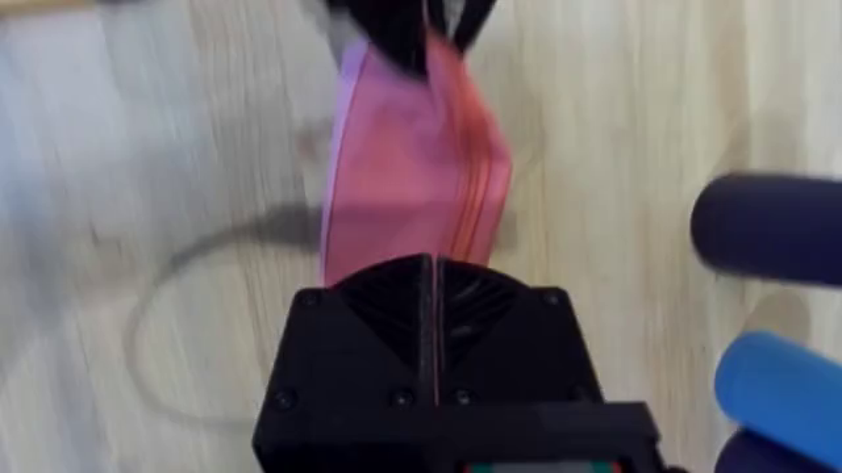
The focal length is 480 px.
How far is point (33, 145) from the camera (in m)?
0.265
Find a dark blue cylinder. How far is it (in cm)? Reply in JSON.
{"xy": [767, 217], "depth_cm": 29.9}
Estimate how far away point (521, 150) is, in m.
0.319
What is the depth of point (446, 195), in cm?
24.1
